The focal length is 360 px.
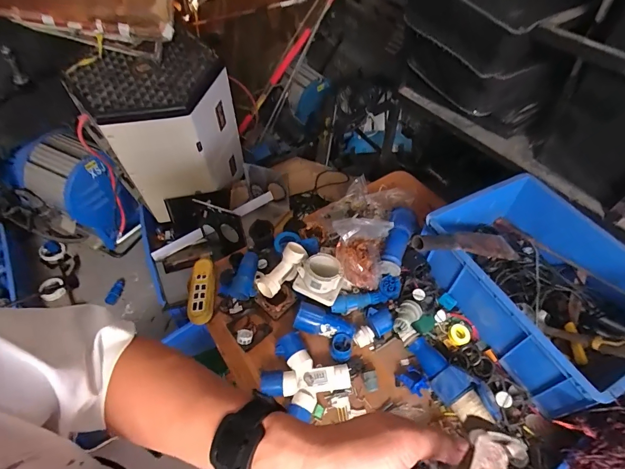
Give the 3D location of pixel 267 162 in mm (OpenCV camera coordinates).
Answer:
(-222, -358, 1779)

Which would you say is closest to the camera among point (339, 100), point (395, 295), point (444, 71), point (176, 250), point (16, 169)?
point (395, 295)

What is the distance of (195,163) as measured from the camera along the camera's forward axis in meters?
1.301

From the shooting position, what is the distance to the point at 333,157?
6.181 feet

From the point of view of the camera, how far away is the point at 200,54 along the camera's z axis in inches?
47.82

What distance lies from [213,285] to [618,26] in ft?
3.422

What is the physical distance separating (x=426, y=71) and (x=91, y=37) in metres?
1.030

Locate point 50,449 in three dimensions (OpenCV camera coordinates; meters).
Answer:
(-0.200, 0.164, 0.274)

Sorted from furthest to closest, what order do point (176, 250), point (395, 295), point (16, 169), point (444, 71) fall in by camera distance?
point (16, 169) > point (176, 250) > point (444, 71) > point (395, 295)

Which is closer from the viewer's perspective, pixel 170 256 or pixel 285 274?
pixel 285 274

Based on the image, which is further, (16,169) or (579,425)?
(16,169)

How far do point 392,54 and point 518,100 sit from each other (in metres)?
0.559

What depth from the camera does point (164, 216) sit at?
1.495m

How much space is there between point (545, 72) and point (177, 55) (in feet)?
3.627

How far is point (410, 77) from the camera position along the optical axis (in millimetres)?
1163

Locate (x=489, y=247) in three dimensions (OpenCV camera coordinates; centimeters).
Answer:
(42.6, 3.3, 85.8)

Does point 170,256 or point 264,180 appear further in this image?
point 264,180

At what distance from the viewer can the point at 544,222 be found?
3.172 ft

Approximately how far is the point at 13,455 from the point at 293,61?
1.727 metres

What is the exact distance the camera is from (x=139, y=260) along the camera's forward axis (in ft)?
5.897

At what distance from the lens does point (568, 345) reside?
0.785 meters

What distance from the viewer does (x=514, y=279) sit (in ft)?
2.884

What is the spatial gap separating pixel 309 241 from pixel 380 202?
305mm
